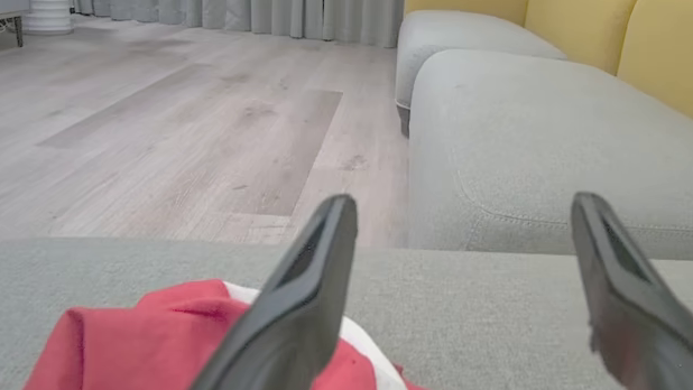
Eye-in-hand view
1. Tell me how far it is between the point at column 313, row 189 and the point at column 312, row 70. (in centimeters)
About 143.6 centimeters
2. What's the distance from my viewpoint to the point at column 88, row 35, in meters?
About 3.085 meters
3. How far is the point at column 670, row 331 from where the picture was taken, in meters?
About 0.068 meters
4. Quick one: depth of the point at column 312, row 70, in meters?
About 2.716 meters
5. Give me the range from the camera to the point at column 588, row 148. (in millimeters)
About 699 millimeters
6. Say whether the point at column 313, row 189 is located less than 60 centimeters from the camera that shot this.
No
